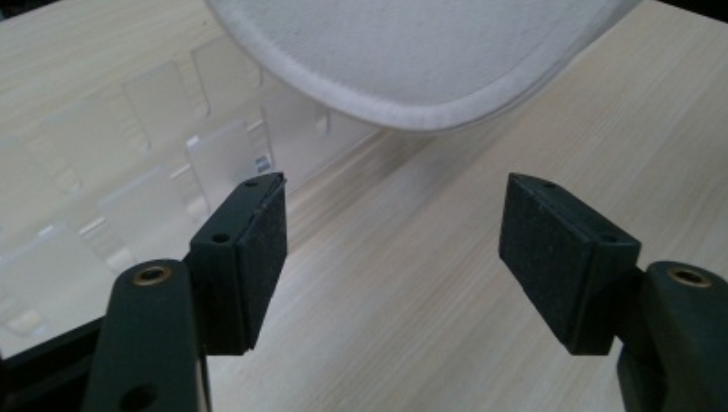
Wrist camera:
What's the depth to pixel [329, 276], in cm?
Around 20.4 centimetres.
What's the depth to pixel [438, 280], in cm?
Around 20.1 centimetres.
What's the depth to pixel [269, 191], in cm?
Around 9.8 centimetres.
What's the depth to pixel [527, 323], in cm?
Around 18.7 centimetres.
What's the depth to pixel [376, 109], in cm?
Around 15.9 centimetres.
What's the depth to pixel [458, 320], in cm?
Around 18.9 centimetres.
